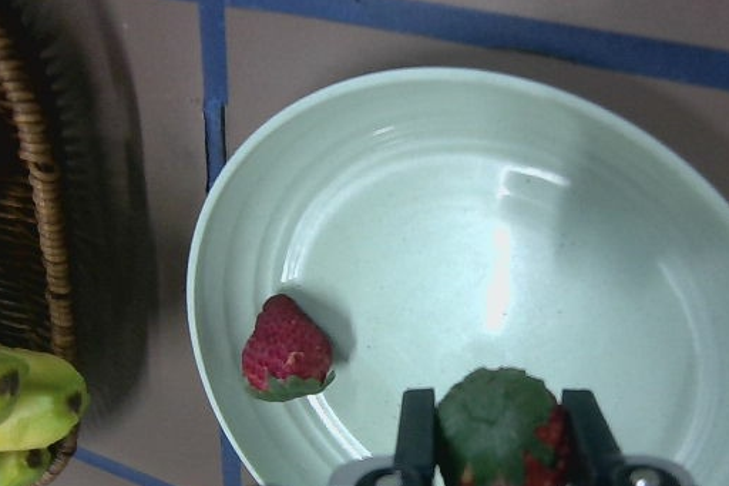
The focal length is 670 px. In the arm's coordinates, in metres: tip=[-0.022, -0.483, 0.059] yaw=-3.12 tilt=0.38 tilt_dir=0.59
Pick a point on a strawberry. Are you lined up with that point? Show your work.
Strawberry: at (501, 442)
Where the gripper would land: (500, 428)
Gap right in the image ≈ 0.007 m
Gap up in the image ≈ 0.016 m, ignoring height (the point only appears below the landing spot because of the viewpoint)
Image right, in the arm's axes = (cos(yaw), sin(yaw)) = (cos(-3.12), sin(-3.12)) = (-1.000, -0.022)
Image up, in the arm's axes = (-sin(yaw), cos(yaw)) = (0.022, -1.000)
Move = gap right × image right + gap up × image up = 0.007 × (-1.000, -0.022) + 0.016 × (0.022, -1.000) = (-0.007, -0.016) m
New position = tip + move = (-0.022, -0.483) + (-0.007, -0.016) = (-0.029, -0.499) m
Length of the move = √((-0.007)² + (-0.016)²) = 0.017 m
Lined up (within 0.02 m)? 0.017 < 0.02, so yes
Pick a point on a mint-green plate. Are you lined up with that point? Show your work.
Mint-green plate: at (655, 282)
Where the gripper would land: (500, 428)
Gap right in the image ≈ 0.030 m
Gap up in the image ≈ 0.018 m
Image right, in the arm's axes = (cos(yaw), sin(yaw)) = (cos(-3.12), sin(-3.12)) = (-1.000, -0.022)
Image up, in the arm's axes = (-sin(yaw), cos(yaw)) = (0.022, -1.000)
Move = gap right × image right + gap up × image up = 0.030 × (-1.000, -0.022) + 0.018 × (0.022, -1.000) = (-0.030, -0.019) m
New position = tip + move = (-0.022, -0.483) + (-0.030, -0.019) = (-0.052, -0.502) m
Length of the move = √((-0.030)² + (-0.019)²) = 0.036 m
Lined up (within 0.02 m)? 0.036 ≥ 0.02, so no
